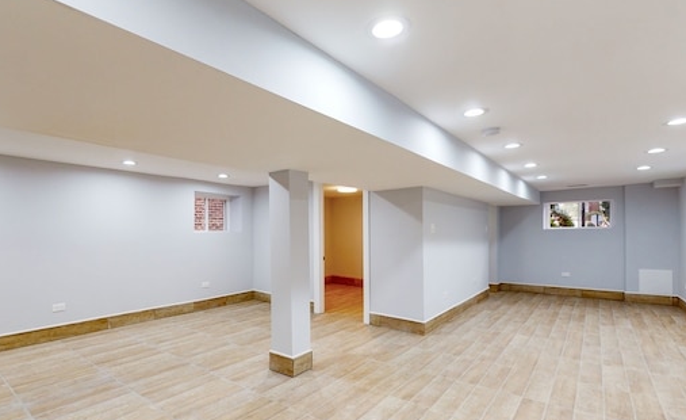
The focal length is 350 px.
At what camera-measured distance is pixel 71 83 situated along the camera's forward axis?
147 centimetres

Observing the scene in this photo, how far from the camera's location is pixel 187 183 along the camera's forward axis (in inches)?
241

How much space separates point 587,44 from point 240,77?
1.70 meters

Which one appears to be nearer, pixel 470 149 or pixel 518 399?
pixel 518 399

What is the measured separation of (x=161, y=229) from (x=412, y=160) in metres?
4.49

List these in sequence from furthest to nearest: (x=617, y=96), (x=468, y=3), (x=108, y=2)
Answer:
(x=617, y=96) > (x=468, y=3) > (x=108, y=2)

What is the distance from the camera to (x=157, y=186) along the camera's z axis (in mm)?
5709

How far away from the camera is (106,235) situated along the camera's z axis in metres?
5.02

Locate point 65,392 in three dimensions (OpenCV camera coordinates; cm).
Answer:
(-246, 162, 298)

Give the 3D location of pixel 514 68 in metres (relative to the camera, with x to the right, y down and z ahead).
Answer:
(0.98, -0.80, 2.10)

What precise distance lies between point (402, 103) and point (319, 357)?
279 centimetres

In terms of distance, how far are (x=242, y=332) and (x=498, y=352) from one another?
3.28 m

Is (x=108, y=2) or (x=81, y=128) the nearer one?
(x=108, y=2)

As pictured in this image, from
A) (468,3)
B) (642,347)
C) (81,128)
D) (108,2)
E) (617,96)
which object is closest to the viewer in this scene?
(108,2)

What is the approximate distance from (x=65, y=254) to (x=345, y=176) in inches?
153

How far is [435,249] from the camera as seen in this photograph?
520 cm

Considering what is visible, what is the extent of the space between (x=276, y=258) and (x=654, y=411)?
11.1ft

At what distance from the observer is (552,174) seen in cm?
571

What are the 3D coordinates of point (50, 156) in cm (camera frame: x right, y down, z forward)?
(-361, -65, 430)

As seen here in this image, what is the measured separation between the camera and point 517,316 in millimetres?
5857

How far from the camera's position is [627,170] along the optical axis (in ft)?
17.7

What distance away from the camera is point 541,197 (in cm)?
808

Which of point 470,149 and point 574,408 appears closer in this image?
point 574,408
